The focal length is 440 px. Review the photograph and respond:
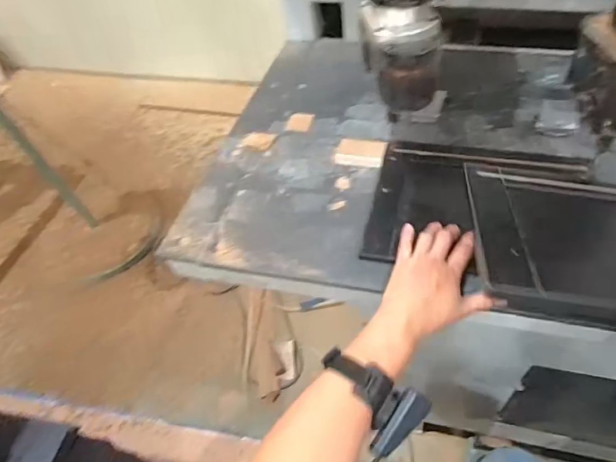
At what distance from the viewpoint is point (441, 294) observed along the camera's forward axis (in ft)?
1.50

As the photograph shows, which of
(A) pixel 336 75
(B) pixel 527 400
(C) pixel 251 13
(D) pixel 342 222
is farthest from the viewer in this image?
(C) pixel 251 13

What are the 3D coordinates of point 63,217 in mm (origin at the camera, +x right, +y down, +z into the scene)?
(-821, -43, 1618)

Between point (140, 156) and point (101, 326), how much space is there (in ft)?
2.63

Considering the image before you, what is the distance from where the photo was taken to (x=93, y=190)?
5.845 ft

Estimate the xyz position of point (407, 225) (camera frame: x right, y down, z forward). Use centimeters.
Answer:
(12.5, -0.6, 54.2)

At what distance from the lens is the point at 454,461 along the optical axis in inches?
40.24

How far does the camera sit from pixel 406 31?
1.642 ft

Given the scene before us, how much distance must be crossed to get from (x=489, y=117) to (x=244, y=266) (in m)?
0.43

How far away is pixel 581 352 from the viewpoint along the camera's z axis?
624 mm

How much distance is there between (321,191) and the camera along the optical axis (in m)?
0.63

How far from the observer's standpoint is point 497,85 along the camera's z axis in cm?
73.8

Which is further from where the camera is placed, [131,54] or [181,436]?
[131,54]

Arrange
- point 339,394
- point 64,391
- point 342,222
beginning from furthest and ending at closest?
point 64,391, point 342,222, point 339,394

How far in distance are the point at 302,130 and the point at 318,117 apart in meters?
0.04

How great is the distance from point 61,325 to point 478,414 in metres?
1.25

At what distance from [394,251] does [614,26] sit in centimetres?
32.9

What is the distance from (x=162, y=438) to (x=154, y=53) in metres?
1.78

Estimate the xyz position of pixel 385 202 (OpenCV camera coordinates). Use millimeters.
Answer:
(105, -37, 580)

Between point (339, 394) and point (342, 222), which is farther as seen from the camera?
point (342, 222)

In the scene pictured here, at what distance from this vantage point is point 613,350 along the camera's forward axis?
608 millimetres

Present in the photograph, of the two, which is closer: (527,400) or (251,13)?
(527,400)

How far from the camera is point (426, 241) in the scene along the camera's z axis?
0.51 metres
